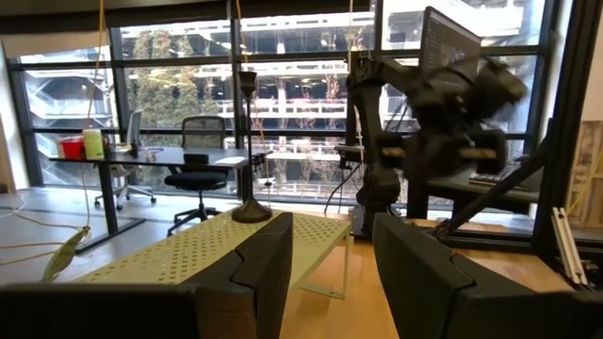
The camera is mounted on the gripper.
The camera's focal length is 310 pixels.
Q1. What's the distance to point (350, 128) from the camera position?
a: 8 ft b: 5 ft
A1. b

Q2. What's the distance to point (57, 31) from the camera position?
a: 11 ft b: 20 ft c: 6 ft
A2. a

Q3. What's the distance to point (109, 234) from the camera position?
a: 24 ft b: 15 ft c: 9 ft d: 6 ft
A3. c

Q4. What's the distance to point (17, 242) from the camera position?
a: 6 ft b: 12 ft c: 18 ft d: 9 ft
A4. d

Q5. What's the distance to point (73, 225) from the camera position?
a: 10 ft b: 7 ft
A5. a

Q6. What's the length of the vector from point (57, 31) to point (73, 225)?
a: 11 ft b: 7 ft
A6. b

Q7. How far is point (109, 234) away from point (17, 242)? A rough figure will do.
A7. 2 ft

